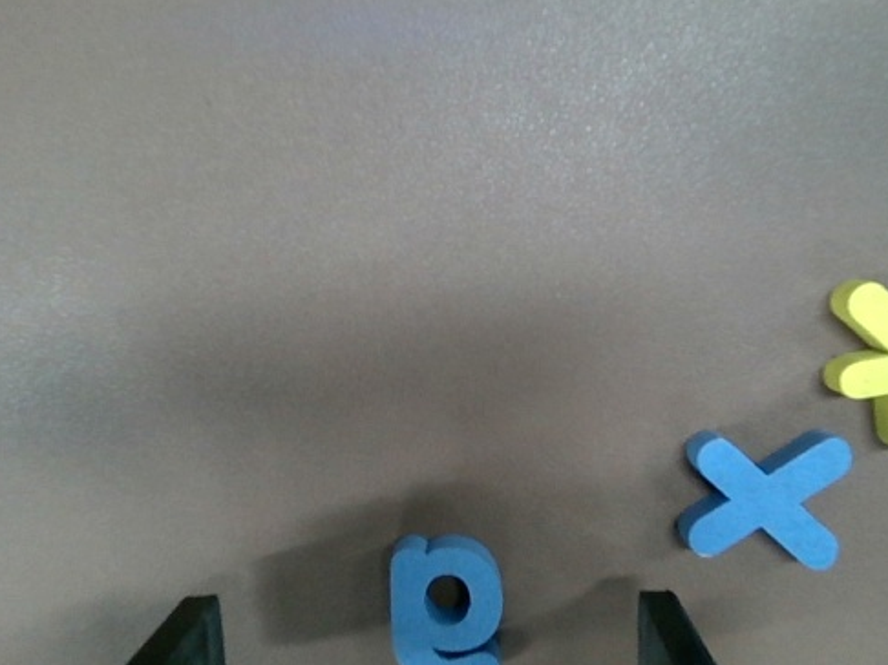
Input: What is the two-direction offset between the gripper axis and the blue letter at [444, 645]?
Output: 0.3 cm to the right, then 0.2 cm down
